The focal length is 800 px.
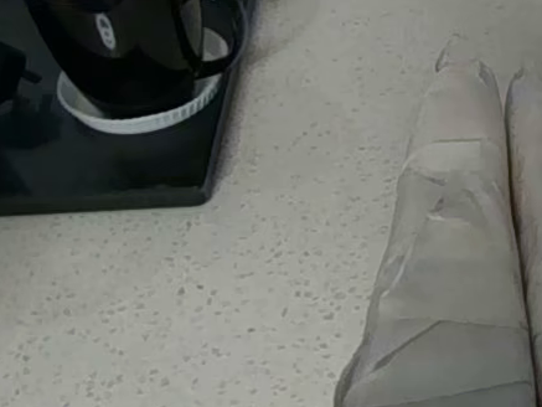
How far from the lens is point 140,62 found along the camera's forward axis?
0.445 meters

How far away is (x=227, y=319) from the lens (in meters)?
0.374

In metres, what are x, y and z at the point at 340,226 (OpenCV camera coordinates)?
(0.036, 0.011, 0.397)

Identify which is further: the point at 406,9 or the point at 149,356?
the point at 406,9

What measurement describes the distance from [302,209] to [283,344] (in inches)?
3.04

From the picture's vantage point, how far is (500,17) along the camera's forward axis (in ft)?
1.611

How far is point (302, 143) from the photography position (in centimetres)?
44.2

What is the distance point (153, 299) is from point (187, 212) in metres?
0.053

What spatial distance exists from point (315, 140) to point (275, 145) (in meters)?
0.022

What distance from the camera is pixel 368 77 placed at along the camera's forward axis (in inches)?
18.49

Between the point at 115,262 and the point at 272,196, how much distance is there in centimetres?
8.0

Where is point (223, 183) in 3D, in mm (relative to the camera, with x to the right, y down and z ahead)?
(-22, -11, 431)

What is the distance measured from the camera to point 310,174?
42.4 centimetres

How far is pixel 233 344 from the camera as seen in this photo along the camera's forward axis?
0.364m

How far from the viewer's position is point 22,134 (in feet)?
1.581

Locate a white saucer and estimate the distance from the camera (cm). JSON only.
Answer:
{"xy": [142, 125], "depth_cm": 46.4}
